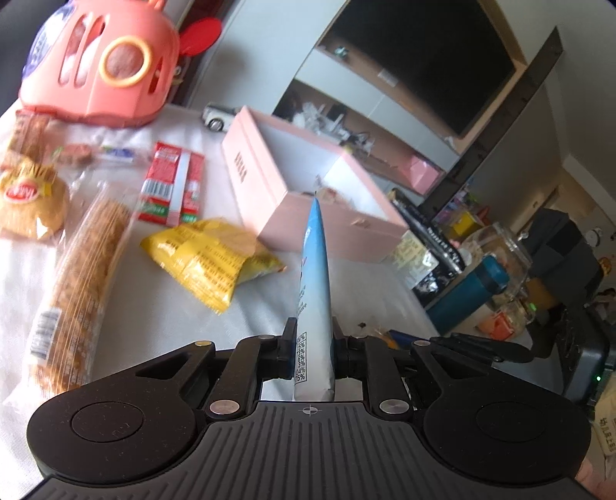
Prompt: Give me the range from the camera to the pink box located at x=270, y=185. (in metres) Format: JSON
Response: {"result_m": 0.253}

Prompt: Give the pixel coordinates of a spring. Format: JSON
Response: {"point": null}

